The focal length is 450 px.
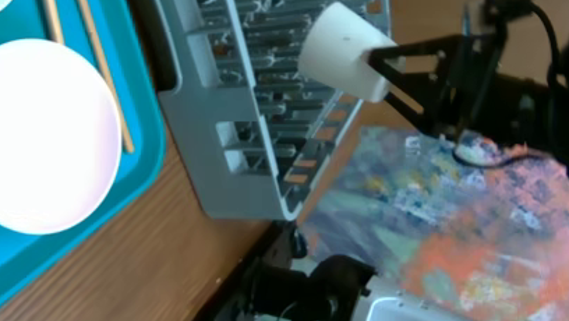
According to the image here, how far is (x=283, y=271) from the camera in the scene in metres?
0.56

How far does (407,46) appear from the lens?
15.73 inches

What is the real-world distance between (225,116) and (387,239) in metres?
0.78

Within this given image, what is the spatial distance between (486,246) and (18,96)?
972 mm

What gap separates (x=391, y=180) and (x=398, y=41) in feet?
1.01

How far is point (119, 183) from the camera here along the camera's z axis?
394 millimetres

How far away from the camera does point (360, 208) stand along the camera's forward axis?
109.8cm

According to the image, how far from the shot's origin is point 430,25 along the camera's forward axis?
0.87 m

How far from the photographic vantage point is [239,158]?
46.1 centimetres

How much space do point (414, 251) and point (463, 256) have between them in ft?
0.36

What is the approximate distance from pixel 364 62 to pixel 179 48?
0.17 metres

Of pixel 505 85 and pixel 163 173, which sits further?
pixel 163 173

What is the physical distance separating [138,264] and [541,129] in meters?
0.38

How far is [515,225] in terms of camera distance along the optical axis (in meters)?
0.96

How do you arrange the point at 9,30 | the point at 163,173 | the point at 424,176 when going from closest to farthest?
the point at 9,30 → the point at 163,173 → the point at 424,176

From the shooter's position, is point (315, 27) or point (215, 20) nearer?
point (215, 20)

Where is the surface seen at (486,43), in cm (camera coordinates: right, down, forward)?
(16.5, -9.5, 38.3)

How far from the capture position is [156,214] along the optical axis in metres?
0.44

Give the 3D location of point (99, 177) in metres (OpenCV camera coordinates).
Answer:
(-0.136, 0.013, 0.329)

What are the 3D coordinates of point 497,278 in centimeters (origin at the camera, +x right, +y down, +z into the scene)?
(48.2, 26.8, 101.8)

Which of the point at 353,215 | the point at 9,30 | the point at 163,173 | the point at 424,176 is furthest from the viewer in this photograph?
the point at 353,215

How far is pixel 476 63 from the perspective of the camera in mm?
381
